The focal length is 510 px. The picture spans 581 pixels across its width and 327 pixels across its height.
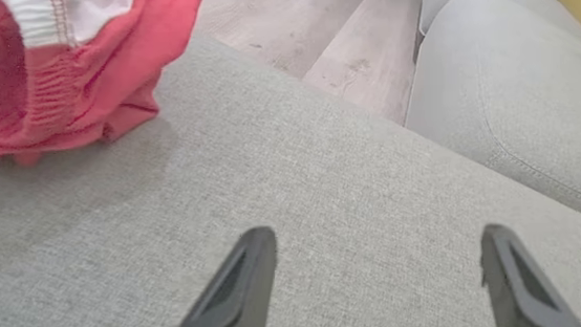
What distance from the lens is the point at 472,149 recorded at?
0.64 metres

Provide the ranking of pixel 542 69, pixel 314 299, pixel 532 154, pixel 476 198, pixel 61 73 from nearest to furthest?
pixel 61 73 → pixel 314 299 → pixel 476 198 → pixel 532 154 → pixel 542 69

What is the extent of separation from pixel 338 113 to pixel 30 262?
0.813 ft

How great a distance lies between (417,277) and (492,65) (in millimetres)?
666

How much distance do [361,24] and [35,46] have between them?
1832 mm

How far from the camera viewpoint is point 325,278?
0.23m

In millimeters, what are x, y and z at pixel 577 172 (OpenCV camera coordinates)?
(346, 9, 575)

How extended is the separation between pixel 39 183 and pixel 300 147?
145 millimetres

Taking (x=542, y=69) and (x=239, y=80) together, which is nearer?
(x=239, y=80)

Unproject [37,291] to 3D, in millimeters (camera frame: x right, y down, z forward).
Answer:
(-87, 45, 190)

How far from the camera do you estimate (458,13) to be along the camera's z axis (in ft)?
4.17

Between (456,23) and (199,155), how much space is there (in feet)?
3.47

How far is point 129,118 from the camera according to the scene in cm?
27.7

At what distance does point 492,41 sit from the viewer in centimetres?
95.1

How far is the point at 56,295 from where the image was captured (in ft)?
0.63

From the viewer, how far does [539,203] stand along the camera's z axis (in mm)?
404

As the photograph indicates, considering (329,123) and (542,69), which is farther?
(542,69)

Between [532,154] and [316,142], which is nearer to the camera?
[316,142]

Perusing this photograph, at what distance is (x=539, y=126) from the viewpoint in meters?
0.63

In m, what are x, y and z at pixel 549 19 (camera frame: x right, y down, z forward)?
(0.771, -0.436, 1.461)

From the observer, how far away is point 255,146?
1.006ft

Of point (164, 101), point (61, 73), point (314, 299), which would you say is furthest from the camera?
point (164, 101)

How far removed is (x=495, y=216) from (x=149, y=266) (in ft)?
0.76
